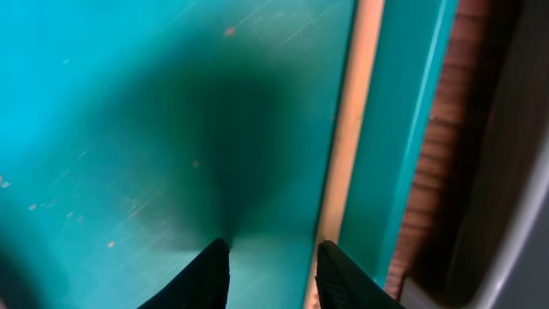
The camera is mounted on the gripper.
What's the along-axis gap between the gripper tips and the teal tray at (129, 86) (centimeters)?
1.5 cm
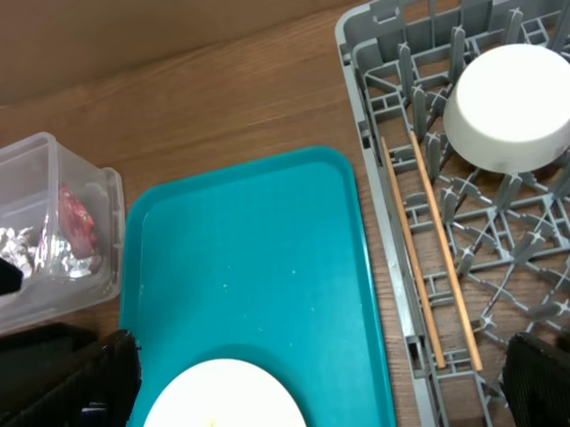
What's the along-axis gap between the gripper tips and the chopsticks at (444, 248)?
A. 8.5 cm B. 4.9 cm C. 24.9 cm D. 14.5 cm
C. 24.9 cm
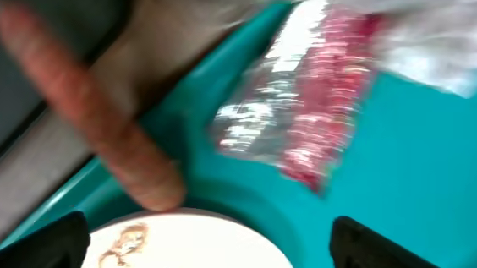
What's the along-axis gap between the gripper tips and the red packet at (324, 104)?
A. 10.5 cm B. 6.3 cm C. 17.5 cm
B. 6.3 cm
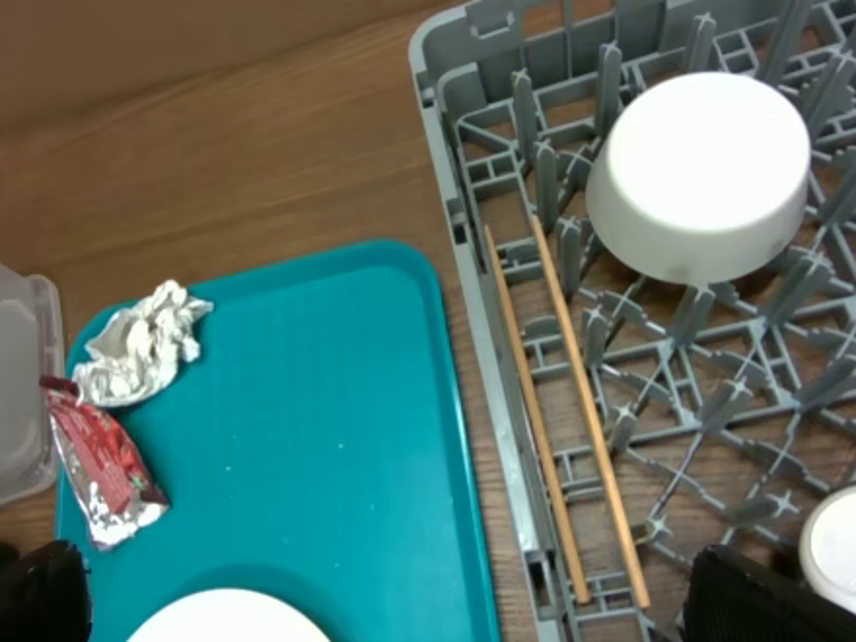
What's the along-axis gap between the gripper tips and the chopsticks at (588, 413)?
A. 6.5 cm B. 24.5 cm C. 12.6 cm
B. 24.5 cm
